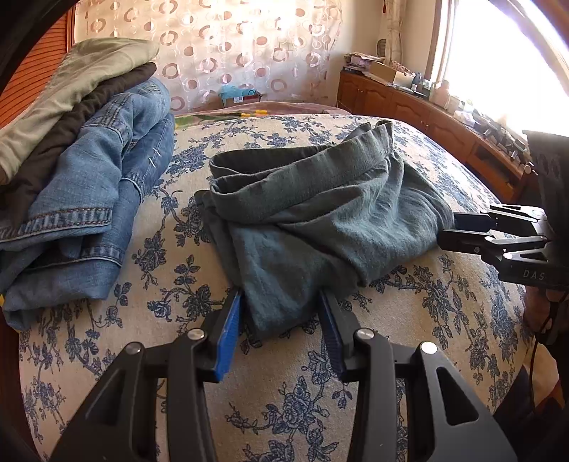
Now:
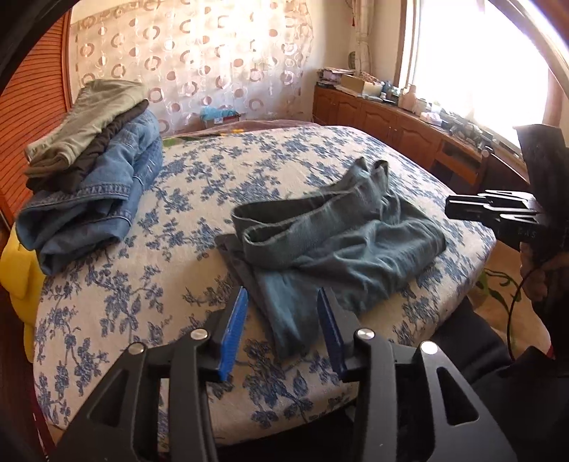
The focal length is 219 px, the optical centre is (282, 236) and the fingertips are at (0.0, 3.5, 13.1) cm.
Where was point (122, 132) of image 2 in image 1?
[105, 108]
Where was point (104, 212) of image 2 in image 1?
[73, 255]
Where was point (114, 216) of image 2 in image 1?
[91, 257]
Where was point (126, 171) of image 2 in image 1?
[106, 179]
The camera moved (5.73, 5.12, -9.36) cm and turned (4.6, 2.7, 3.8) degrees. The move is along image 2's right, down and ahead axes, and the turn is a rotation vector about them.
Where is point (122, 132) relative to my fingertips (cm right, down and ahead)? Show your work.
Match in image 1: (105, 108)
Lens distortion: too large to triangulate
Estimated depth ~ 19.7 cm
Right of the camera ~ -20.3 cm
Down from the camera ~ -13.1 cm
From the fingertips = (right, down, depth) - fingertips = (-20.3, -13.1, 19.7) - (0.0, 3.5, 13.1) = (-20.3, -16.6, 6.6) cm
Between the fingers? no
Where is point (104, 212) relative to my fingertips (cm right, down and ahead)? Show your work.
Match in image 1: (73, 255)
Lens distortion: too large to triangulate
Estimated depth ~ 17.2 cm
Right of the camera ~ -18.7 cm
Down from the camera ~ -2.5 cm
From the fingertips = (right, down, depth) - fingertips = (-18.7, -2.5, 17.2) - (0.0, 3.5, 13.1) = (-18.7, -6.0, 4.1) cm
Between the fingers? no
